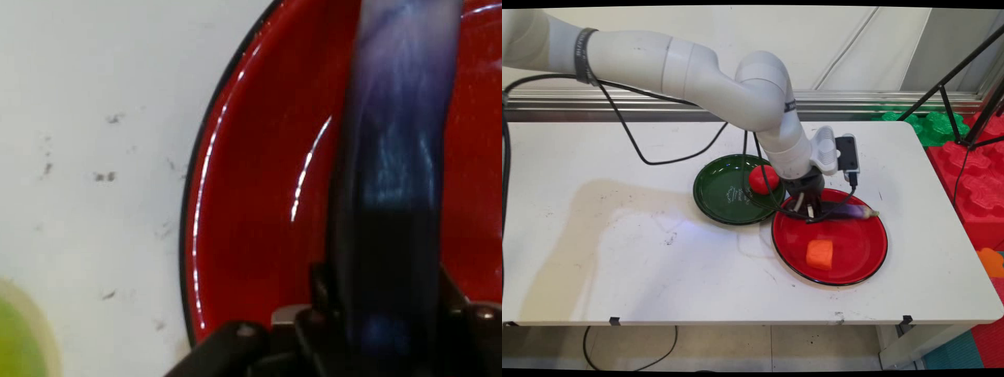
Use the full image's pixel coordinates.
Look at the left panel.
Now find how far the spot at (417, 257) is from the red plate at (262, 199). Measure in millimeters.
90
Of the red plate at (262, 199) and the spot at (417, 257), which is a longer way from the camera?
red plate at (262, 199)
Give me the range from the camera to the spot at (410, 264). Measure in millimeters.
153
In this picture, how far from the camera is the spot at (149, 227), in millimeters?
254
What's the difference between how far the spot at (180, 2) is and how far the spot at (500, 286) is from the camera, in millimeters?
37
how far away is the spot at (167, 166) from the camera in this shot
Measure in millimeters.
254
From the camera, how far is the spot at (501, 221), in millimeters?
222
